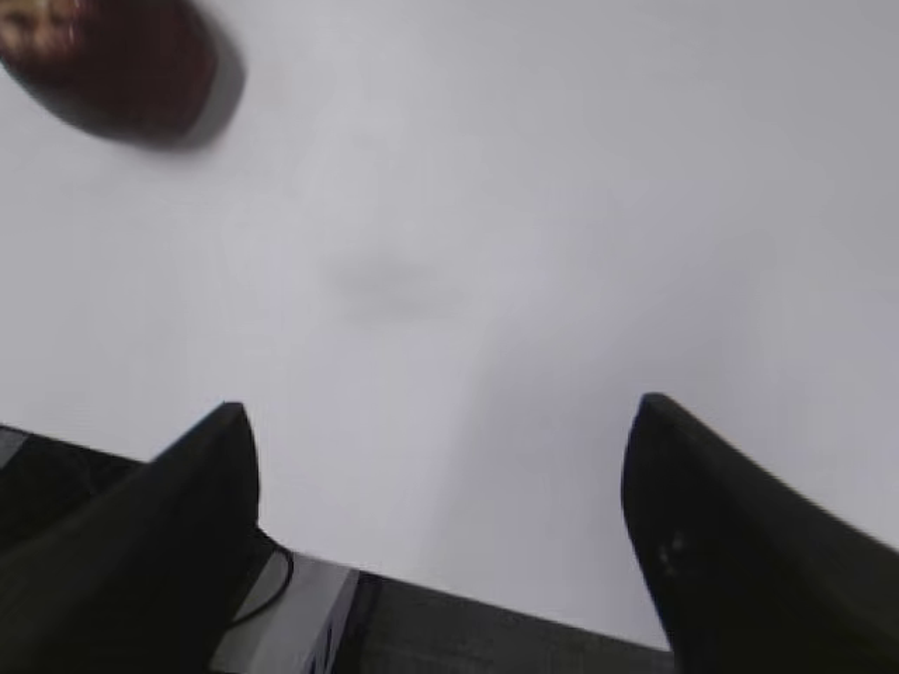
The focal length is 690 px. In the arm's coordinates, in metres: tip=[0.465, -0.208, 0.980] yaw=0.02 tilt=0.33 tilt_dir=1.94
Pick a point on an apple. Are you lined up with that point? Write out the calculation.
Apple: pixel (120, 63)
Spot straight below the gripper: (487, 317)
Error right in the image ≈ -0.130 m
Error up in the image ≈ 0.100 m
Image right, in the arm's axes = (cos(yaw), sin(yaw)) = (cos(0.02), sin(0.02)) = (1.000, 0.020)
Image up, in the arm's axes = (-sin(yaw), cos(yaw)) = (-0.020, 1.000)
Move = error right × image right + error up × image up = -0.130 × (1.000, 0.020) + 0.100 × (-0.020, 1.000) = (-0.132, 0.097) m
New position = tip + move = (0.465, -0.208) + (-0.132, 0.097) = (0.333, -0.111) m
Length of the move = √((-0.132)² + 0.097²) = 0.164 m
Lined up (within 0.02 m)? 0.164 ≥ 0.02, so no
